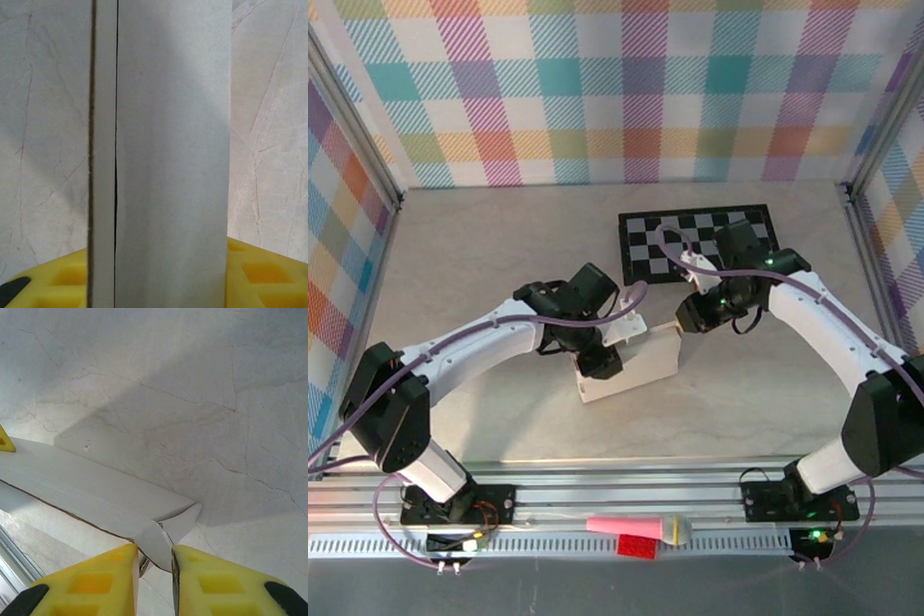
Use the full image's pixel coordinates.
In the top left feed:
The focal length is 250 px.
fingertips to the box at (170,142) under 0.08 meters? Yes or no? yes
